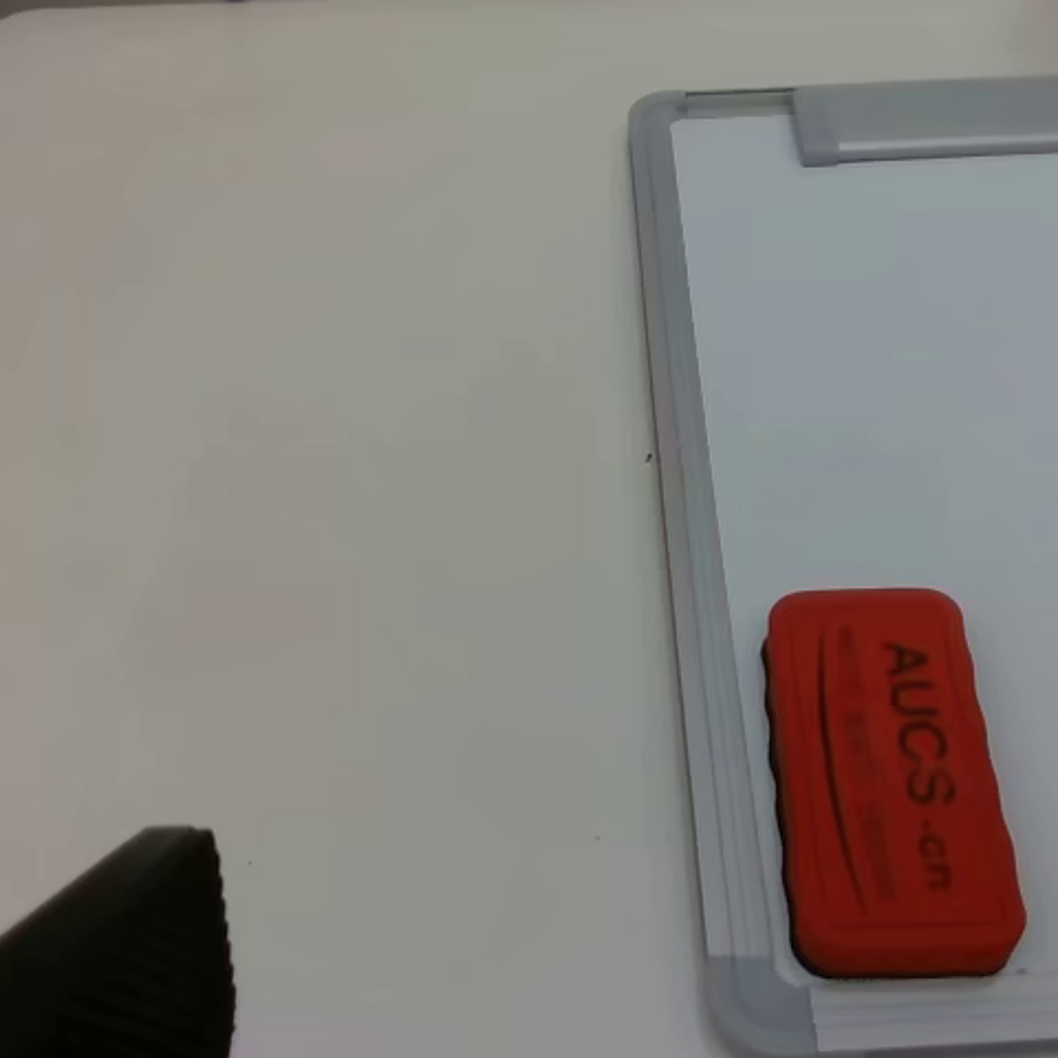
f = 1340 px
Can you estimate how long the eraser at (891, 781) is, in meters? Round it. 0.11m.
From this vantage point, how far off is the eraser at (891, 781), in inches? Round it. 14in.
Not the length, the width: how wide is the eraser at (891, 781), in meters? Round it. 0.06m.
